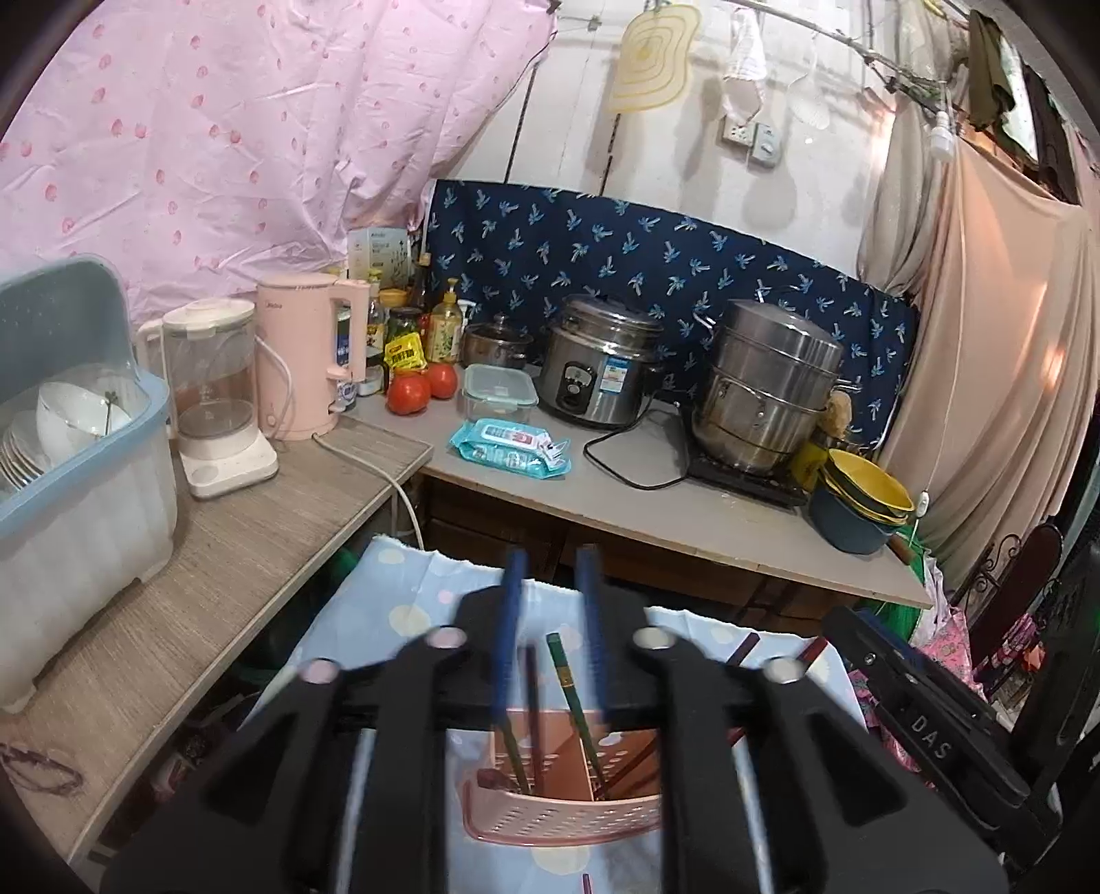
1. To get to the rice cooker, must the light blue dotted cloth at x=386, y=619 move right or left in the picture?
right
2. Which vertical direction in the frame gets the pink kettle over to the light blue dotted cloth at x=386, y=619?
down
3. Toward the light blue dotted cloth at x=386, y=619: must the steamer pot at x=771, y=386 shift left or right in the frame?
left
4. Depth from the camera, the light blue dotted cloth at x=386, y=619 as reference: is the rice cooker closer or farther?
farther
